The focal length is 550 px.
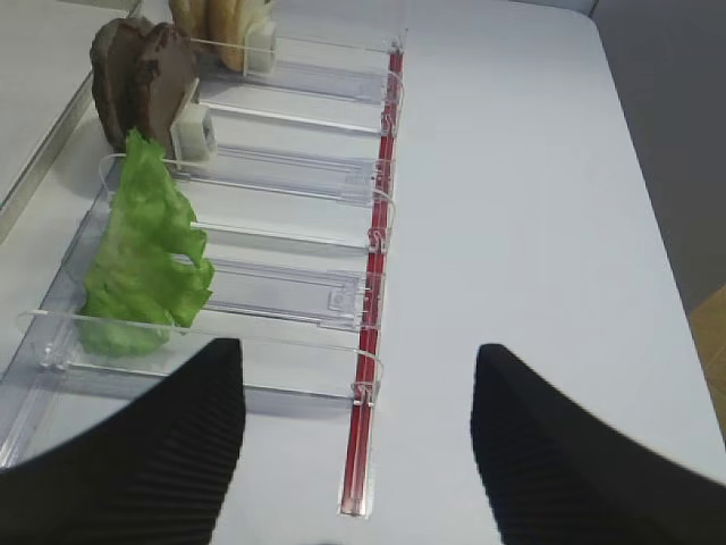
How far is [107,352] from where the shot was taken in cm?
30.3

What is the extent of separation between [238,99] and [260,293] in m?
0.19

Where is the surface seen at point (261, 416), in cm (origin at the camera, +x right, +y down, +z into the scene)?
(-5.5, 8.4, 29.1)

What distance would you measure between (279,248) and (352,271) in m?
0.05

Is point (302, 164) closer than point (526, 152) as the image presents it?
Yes

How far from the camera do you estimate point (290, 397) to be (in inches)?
11.75

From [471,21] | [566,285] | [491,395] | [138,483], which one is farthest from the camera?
[471,21]

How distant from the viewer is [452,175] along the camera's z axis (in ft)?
1.36

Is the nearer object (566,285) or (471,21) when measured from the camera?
(566,285)

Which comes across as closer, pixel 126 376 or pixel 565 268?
pixel 126 376

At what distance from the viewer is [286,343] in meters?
0.32

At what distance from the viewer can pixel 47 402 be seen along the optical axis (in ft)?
0.93

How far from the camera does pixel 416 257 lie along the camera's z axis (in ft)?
1.20

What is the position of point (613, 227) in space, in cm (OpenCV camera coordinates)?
(17.7, -2.0, 40.0)

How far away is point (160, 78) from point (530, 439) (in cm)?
30.9

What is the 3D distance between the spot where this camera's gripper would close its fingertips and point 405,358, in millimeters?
201

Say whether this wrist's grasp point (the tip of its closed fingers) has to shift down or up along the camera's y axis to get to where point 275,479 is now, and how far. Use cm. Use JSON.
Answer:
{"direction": "down", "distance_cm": 8.5}

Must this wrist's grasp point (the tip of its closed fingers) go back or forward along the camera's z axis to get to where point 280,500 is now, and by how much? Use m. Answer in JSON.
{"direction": "forward", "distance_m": 0.145}

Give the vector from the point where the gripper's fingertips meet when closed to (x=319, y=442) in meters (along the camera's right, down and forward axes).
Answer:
(-0.024, 0.071, 0.163)

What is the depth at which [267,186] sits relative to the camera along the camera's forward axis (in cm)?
38.9

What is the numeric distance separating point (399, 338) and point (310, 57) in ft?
0.93

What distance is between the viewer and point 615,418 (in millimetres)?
310

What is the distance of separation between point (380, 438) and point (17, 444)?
0.18 m

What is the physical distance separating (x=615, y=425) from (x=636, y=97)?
1.438 feet

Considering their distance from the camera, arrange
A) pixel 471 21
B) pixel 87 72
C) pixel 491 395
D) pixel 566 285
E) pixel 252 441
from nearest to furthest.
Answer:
pixel 491 395, pixel 252 441, pixel 566 285, pixel 87 72, pixel 471 21

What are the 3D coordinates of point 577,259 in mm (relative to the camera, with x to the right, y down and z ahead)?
(144, 3, 377)

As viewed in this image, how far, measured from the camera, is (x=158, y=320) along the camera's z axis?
283mm
